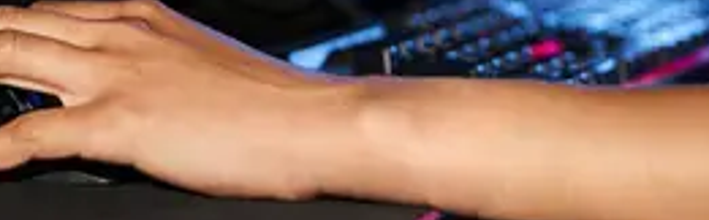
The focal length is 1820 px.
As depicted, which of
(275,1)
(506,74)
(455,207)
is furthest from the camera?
(275,1)

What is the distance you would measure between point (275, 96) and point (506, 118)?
81 millimetres

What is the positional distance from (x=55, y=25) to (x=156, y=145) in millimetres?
88

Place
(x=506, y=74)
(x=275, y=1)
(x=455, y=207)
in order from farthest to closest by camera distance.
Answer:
1. (x=275, y=1)
2. (x=506, y=74)
3. (x=455, y=207)

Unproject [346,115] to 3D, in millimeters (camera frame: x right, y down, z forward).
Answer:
(-3, 2, 585)

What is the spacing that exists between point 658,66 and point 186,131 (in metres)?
0.32

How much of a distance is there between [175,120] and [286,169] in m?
0.04

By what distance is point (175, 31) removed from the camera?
67cm

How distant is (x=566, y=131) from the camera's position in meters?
0.56

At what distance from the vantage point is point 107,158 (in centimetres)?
60

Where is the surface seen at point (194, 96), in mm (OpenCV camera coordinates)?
(-53, -5, 603)

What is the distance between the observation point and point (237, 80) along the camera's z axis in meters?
0.61

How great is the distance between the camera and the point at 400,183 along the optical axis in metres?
0.57

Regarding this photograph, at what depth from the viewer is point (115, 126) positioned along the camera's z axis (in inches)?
23.6

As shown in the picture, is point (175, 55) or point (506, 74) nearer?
point (175, 55)

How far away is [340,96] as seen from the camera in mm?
601

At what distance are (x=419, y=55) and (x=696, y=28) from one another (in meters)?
0.22

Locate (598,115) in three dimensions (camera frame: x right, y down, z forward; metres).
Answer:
(0.08, 0.00, 0.57)

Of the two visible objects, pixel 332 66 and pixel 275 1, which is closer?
pixel 332 66

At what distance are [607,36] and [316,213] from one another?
1.15 feet

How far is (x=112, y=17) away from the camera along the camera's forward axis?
2.21 feet

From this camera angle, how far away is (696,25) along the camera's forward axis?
0.96 meters

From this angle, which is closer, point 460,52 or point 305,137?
point 305,137
